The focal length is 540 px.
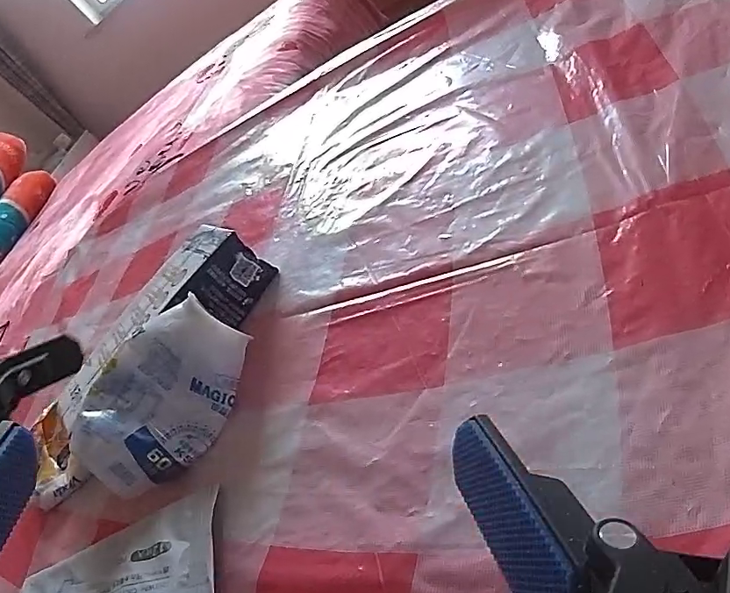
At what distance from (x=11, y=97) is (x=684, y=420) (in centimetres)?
350.8

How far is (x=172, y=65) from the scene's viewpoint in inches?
101.73

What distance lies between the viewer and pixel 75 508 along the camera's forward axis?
246 millimetres

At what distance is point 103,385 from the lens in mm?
219

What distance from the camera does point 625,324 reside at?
0.151 metres

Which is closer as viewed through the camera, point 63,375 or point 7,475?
point 7,475

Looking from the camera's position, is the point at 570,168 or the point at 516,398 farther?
the point at 570,168

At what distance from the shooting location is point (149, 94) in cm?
270.2

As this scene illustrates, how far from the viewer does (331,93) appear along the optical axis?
14.77 inches

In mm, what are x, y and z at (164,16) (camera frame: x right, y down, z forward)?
(-980, -1463, 2393)

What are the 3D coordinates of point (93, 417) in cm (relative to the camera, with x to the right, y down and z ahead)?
(-11.6, 5.5, 21.0)

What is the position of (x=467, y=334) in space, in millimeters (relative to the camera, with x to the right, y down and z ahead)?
(36, 13, 185)

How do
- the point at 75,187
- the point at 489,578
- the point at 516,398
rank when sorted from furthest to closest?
1. the point at 75,187
2. the point at 516,398
3. the point at 489,578

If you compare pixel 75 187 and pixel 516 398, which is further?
pixel 75 187

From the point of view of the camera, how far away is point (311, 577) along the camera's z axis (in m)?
0.156

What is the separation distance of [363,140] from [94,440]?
219 millimetres

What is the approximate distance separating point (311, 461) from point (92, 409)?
0.345ft

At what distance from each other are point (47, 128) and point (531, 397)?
339.3 centimetres

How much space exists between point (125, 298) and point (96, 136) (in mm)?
2926

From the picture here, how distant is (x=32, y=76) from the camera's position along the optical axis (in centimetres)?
249.1

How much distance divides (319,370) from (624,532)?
0.503 feet

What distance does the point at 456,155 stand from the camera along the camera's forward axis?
0.818 feet

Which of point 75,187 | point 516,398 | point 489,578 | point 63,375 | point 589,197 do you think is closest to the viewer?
point 489,578
